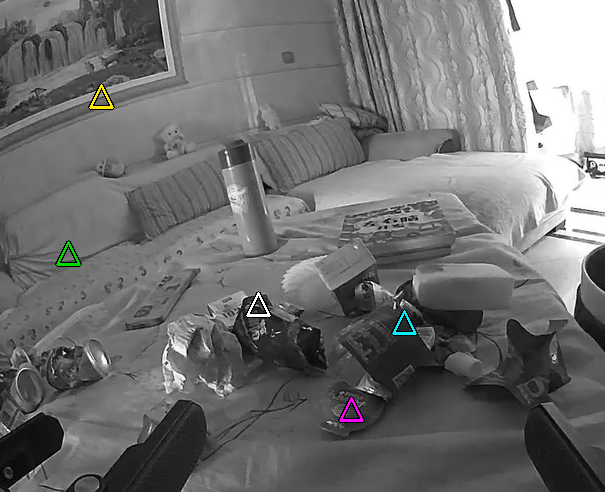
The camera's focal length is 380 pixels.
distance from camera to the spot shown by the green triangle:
1.68 m
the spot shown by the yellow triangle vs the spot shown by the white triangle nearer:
the spot shown by the white triangle
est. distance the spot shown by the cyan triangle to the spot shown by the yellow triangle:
2.19 m
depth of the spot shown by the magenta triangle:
0.23 m
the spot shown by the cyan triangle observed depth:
0.24 m
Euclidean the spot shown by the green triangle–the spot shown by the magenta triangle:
1.90 m
